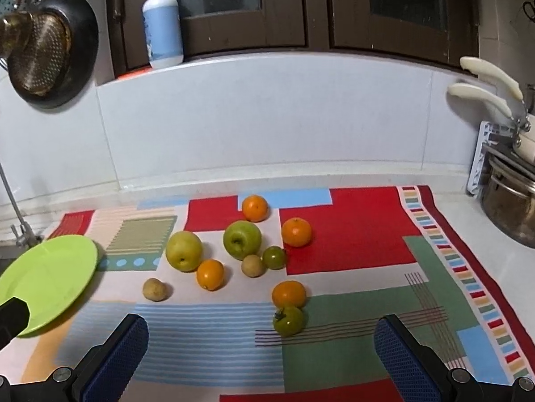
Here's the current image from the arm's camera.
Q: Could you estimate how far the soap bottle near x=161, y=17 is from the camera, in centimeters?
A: About 31.6 centimeters.
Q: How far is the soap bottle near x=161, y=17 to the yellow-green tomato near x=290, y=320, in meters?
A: Roughly 0.466 meters.
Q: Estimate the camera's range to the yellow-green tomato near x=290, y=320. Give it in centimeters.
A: Its depth is about 24.6 centimeters.
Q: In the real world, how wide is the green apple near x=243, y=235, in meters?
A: 0.047 meters or so.
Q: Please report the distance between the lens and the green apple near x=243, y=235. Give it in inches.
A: About 13.1 inches.
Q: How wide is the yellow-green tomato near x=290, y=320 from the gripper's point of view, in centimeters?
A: Roughly 3.1 centimeters.
